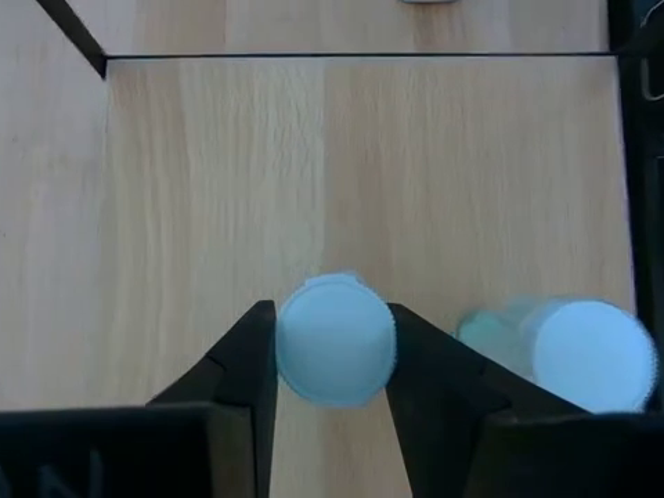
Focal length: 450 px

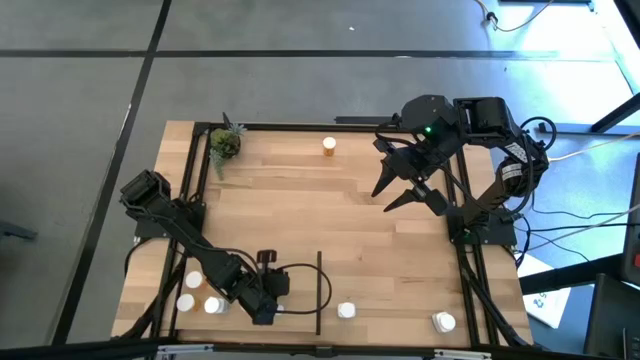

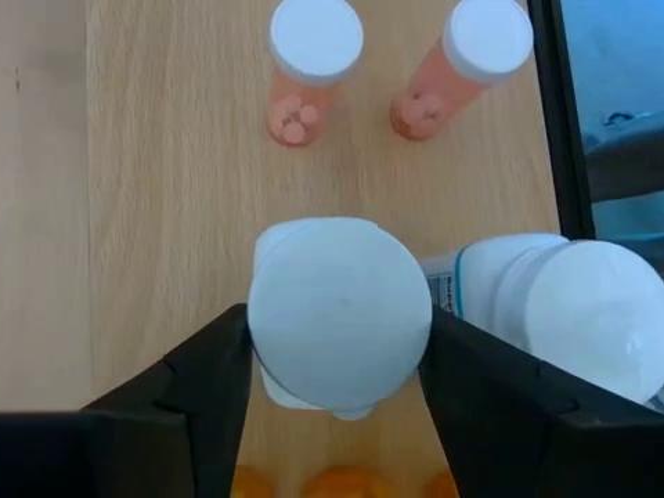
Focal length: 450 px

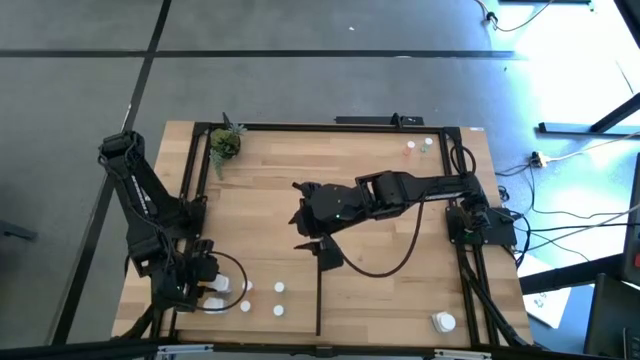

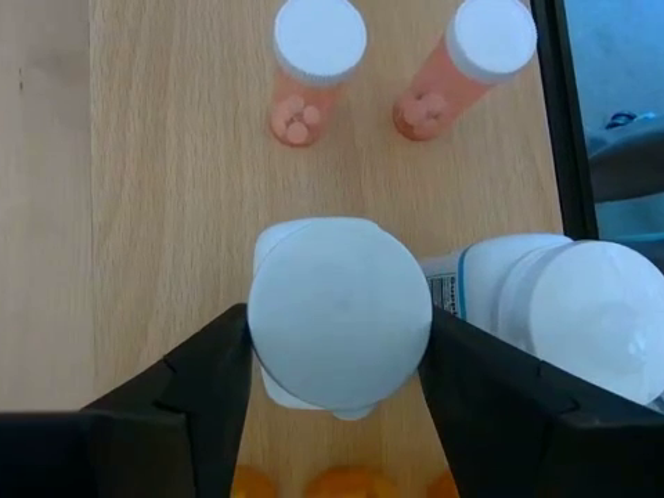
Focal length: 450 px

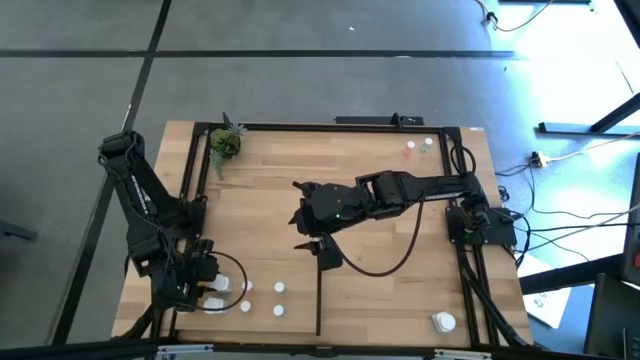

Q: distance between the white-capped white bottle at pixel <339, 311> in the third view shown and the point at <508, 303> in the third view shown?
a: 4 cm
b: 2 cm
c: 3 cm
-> a
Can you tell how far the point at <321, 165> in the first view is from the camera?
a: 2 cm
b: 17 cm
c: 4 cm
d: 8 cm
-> b
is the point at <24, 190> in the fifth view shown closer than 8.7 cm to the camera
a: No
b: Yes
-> a
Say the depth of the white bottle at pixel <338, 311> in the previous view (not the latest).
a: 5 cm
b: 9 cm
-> b
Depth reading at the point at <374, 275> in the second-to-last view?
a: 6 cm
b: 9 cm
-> b
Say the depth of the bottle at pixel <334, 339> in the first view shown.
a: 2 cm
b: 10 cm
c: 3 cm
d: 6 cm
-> b
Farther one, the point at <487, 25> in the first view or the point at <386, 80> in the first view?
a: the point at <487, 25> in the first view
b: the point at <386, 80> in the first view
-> a
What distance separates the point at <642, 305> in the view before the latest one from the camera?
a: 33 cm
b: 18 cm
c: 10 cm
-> c
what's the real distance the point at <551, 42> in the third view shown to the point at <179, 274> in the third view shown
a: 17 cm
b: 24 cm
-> b
